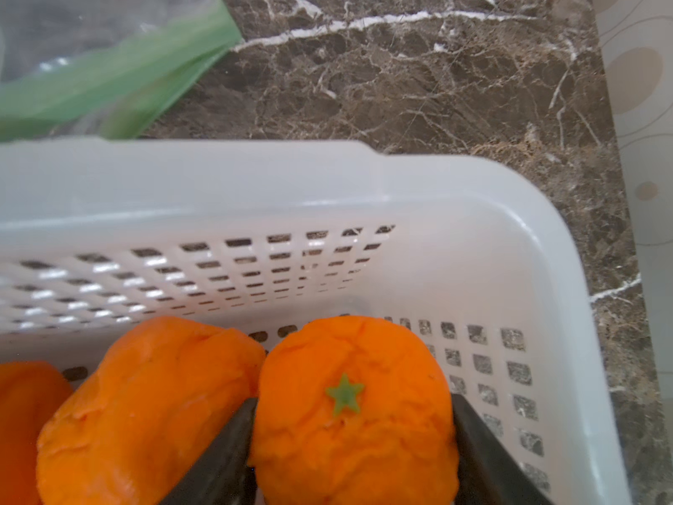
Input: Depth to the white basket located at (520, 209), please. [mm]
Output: About 78 mm from the camera.
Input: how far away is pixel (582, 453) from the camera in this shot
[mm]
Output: Roughly 77 mm.
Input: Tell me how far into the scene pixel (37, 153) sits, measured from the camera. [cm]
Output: Approximately 5.5 cm.
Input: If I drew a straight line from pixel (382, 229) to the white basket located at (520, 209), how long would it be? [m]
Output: approx 0.040 m
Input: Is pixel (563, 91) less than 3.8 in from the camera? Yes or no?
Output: No
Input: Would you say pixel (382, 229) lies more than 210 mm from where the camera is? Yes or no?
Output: No
